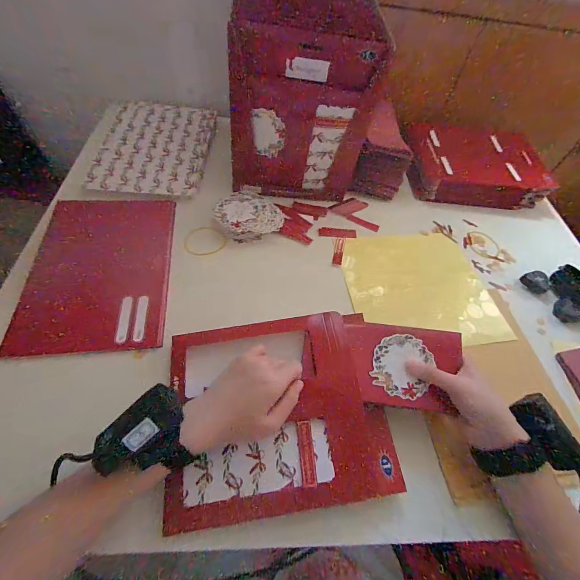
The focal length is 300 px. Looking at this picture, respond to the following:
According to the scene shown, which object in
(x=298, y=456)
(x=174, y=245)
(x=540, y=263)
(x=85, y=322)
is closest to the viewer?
(x=298, y=456)

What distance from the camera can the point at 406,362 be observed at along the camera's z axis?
0.346 meters

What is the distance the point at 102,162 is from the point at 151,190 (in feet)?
0.375

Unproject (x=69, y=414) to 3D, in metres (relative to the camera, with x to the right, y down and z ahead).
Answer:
(-0.219, 0.124, 0.303)

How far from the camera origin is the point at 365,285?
18.76 inches

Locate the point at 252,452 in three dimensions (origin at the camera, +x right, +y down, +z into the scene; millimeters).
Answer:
(-38, 162, 304)

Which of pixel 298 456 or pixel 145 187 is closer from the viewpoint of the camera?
pixel 298 456

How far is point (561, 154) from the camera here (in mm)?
792

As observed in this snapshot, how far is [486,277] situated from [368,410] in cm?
34.0

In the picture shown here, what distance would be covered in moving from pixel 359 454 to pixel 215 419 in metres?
0.155

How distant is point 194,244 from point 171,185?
0.126 meters

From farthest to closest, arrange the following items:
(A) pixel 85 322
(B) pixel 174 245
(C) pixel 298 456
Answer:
(B) pixel 174 245 → (A) pixel 85 322 → (C) pixel 298 456

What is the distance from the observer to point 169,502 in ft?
0.944

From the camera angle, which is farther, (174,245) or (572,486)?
(174,245)

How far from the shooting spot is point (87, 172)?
1.666 ft

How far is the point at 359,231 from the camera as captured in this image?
1.736ft

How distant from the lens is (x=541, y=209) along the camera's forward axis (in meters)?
0.612

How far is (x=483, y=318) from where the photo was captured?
0.459 metres

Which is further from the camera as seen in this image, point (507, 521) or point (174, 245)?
point (174, 245)

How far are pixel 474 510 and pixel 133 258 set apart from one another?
502 mm

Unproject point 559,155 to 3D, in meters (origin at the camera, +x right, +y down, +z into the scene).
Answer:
(0.703, -0.350, 0.795)

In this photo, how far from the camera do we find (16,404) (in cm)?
26.3

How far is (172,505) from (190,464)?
0.038 metres
